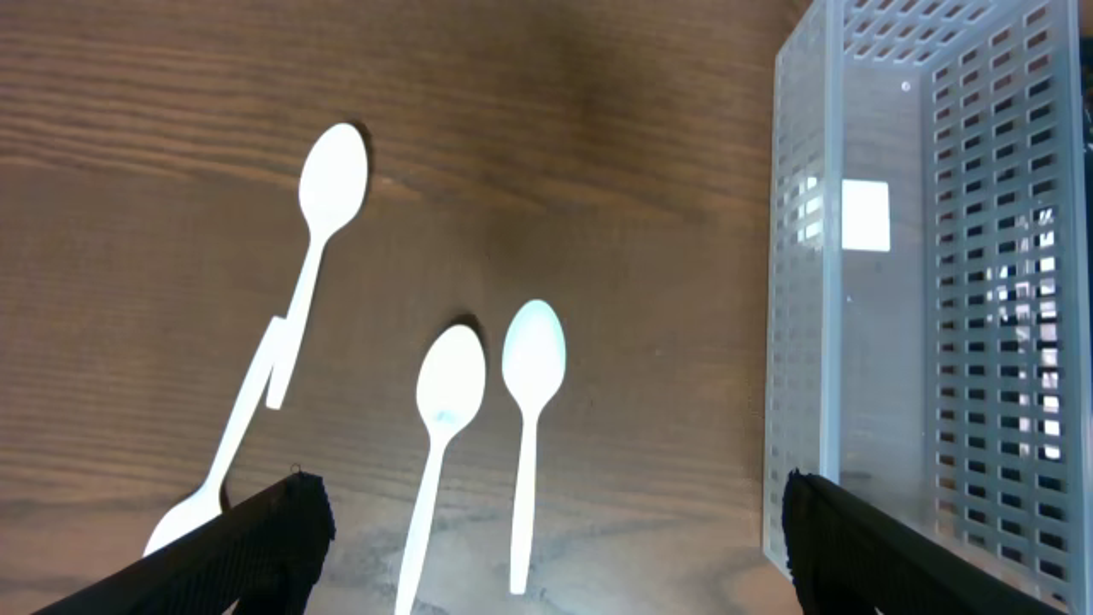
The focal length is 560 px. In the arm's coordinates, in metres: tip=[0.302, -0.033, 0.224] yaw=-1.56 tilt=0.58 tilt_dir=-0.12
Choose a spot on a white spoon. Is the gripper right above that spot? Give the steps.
White spoon: at (335, 164)
Spot straight below the gripper: (512, 411)
Offset right in the picture: about -0.107 m
Offset up in the picture: about 0.142 m
Picture right, in the arm's axes = (cos(yaw), sin(yaw)) = (cos(-1.56), sin(-1.56)) = (0.011, -1.000)
Picture up, in the arm's axes = (-sin(yaw), cos(yaw)) = (1.000, 0.011)
Move = offset right * picture right + offset up * picture up = -0.107 * (0.011, -1.000) + 0.142 * (1.000, 0.011) = (0.141, 0.109) m
New position = tip + move = (0.302, -0.033) + (0.141, 0.109) = (0.443, 0.076) m
Distance to move = sqrt(0.141^2 + 0.109^2) = 0.178 m
Lined up (within 0.02 m)? 0.178 >= 0.02, so no
